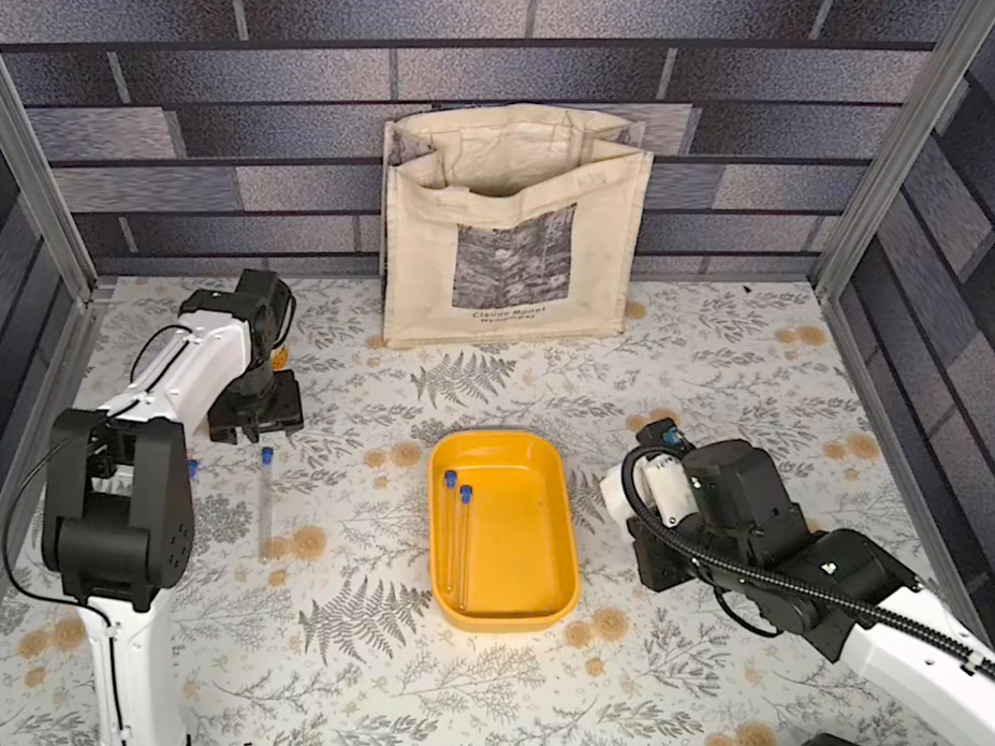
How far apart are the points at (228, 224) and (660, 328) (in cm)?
68.0
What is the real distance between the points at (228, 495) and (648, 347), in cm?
63.5
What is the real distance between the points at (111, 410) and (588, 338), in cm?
76.6
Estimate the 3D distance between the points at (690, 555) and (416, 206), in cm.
55.4
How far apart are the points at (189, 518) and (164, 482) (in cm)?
5.9
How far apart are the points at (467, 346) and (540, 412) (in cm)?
15.3
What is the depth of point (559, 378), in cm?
111.8
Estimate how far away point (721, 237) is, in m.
1.220
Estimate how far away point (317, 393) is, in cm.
110.0
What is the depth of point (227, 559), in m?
0.942
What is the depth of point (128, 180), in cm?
113.1
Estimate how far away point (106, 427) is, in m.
0.574
